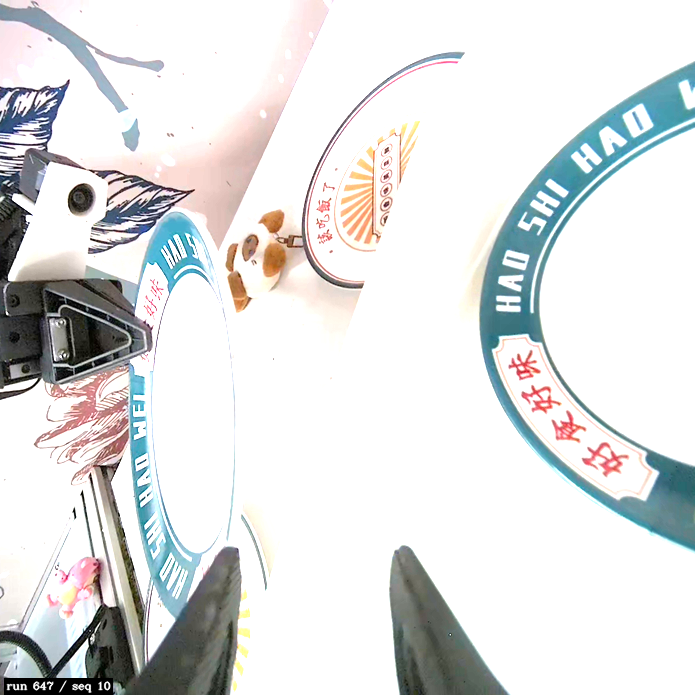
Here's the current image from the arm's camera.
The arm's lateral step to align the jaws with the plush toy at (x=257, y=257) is 5.0 cm left.
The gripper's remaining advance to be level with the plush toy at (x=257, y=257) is 30.0 cm.
